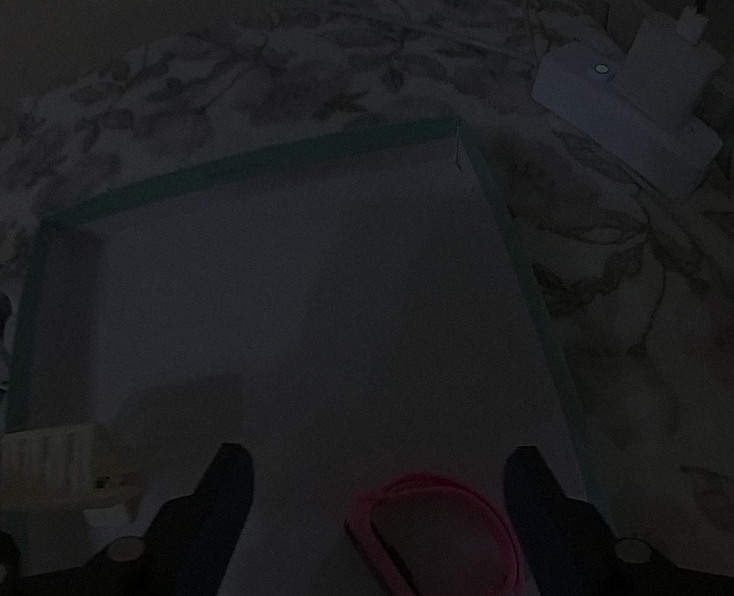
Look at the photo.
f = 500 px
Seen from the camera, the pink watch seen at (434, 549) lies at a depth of 6.5 inches.
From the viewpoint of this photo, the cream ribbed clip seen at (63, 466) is 5.7 inches away.
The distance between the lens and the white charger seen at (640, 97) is 8.9 inches.
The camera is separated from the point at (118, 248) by 9.7 inches.
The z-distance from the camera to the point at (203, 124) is 11.5 inches.
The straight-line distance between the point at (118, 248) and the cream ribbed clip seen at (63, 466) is 5.4 inches.
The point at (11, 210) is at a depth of 11.0 inches.
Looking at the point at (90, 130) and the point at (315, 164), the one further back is the point at (90, 130).
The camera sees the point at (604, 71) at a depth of 9.8 inches.
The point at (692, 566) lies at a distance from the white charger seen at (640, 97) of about 9.2 inches.
